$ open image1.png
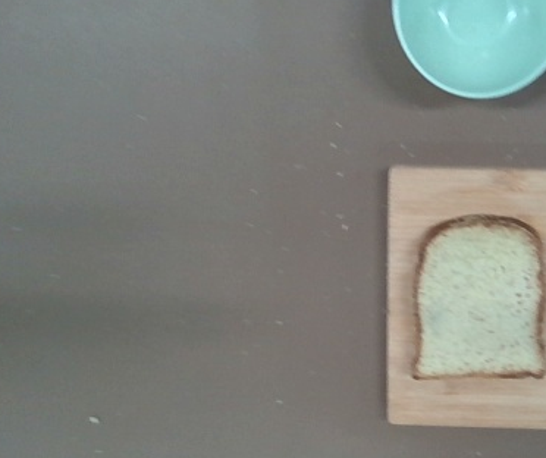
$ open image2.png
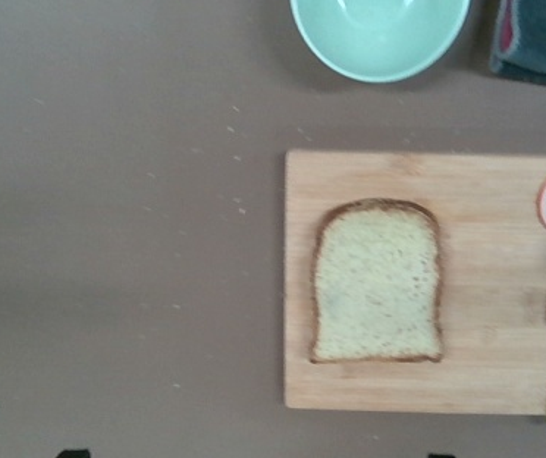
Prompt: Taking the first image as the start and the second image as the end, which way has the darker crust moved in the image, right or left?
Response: left

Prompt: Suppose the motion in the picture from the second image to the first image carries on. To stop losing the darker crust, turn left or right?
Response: right

